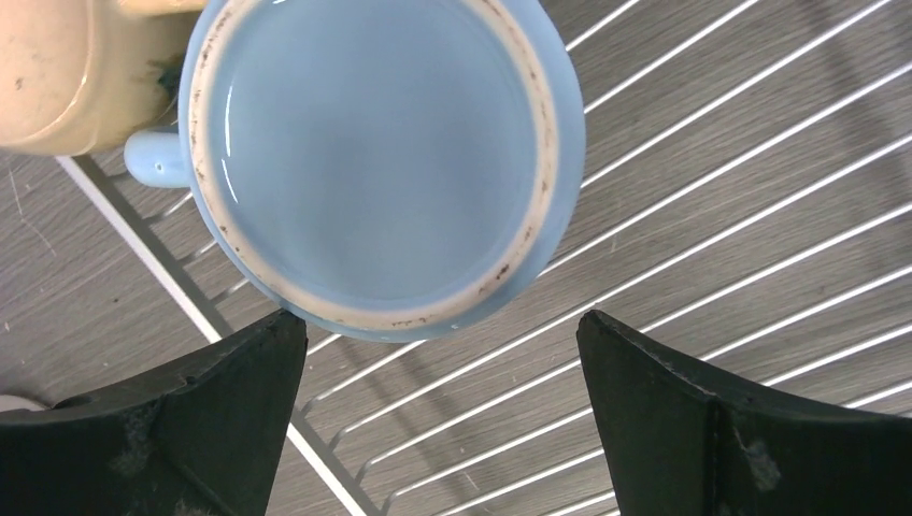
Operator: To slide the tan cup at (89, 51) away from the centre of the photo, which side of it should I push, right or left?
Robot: Right
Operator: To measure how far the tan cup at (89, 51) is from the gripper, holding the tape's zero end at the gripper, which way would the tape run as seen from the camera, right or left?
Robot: Left
